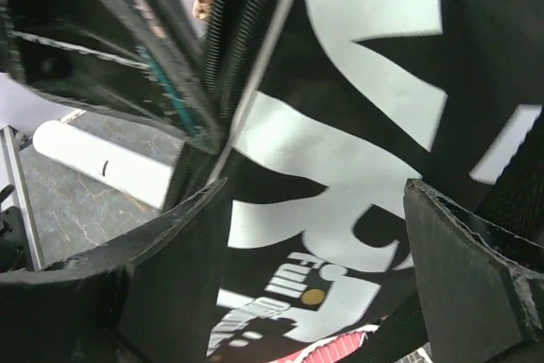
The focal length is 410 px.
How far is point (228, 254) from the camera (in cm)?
18.2
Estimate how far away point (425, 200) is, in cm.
12.0
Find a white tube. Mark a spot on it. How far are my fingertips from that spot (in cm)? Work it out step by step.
Where the fingertips would meet: pixel (317, 187), depth ≈ 15.0 cm
White tube: pixel (133, 173), depth ≈ 60.3 cm
Forward = object depth - fingertip depth = 60.3 - 15.0 = 45.3 cm
Right of the fingertips ≈ -27.8 cm
Down from the fingertips ≈ 3.1 cm
Total distance = sqrt(forward^2 + right^2 + down^2) = sqrt(45.3^2 + (-27.8)^2 + 3.1^2) = 53.2 cm
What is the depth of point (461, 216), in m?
0.105
